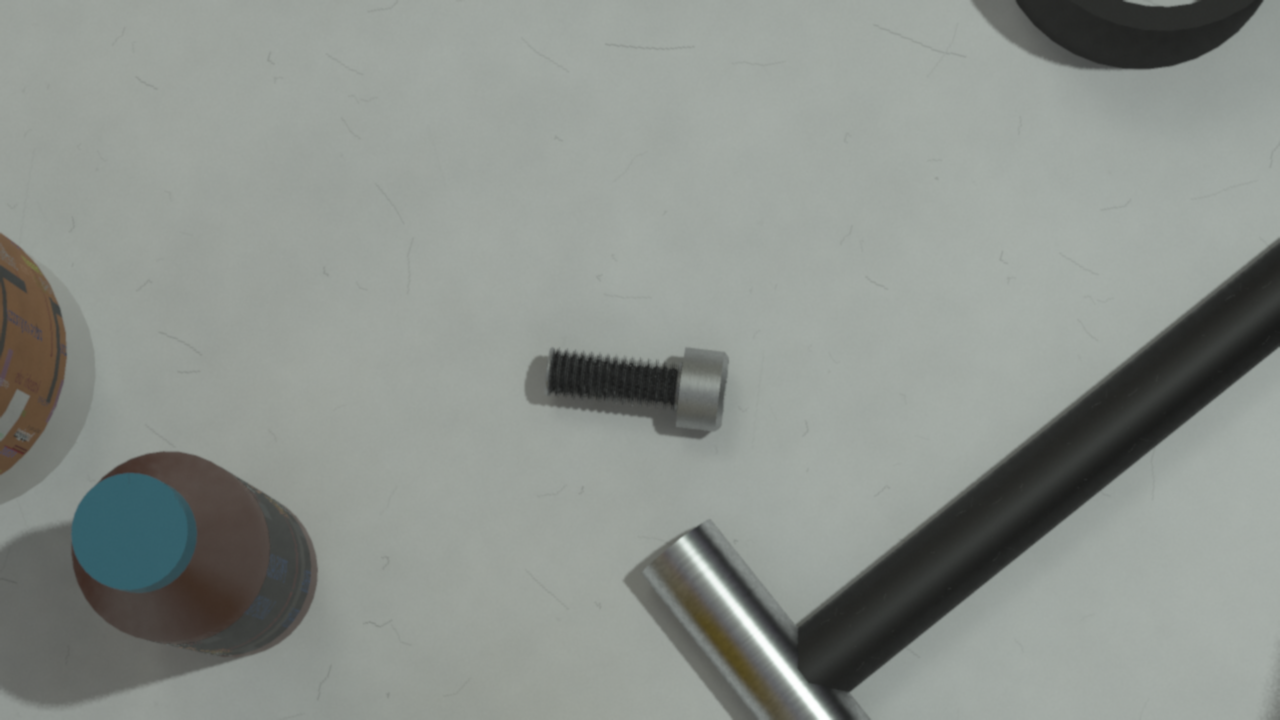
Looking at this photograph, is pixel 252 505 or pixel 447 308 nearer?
pixel 252 505

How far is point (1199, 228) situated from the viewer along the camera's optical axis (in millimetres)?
894

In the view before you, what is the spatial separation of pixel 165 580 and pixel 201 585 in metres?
0.03

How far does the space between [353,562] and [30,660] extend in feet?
0.34

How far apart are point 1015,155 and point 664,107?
11.2 centimetres

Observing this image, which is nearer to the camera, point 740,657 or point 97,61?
point 740,657

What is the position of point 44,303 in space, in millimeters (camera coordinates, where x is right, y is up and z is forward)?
(-175, 17, 837)

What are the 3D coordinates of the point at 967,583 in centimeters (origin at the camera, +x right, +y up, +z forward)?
(9.9, -6.7, 85.9)

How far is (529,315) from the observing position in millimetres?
896

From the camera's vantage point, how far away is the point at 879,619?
0.85 meters

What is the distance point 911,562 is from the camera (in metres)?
0.86

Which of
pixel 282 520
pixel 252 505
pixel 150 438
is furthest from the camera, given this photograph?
pixel 150 438

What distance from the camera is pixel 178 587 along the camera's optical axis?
29.54 inches

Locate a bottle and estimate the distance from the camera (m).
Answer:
(192, 556), 0.747 m

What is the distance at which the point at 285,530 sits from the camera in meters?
0.83

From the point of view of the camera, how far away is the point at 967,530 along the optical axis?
85.7 centimetres

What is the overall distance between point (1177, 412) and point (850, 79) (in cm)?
14.8

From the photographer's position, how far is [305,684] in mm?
881
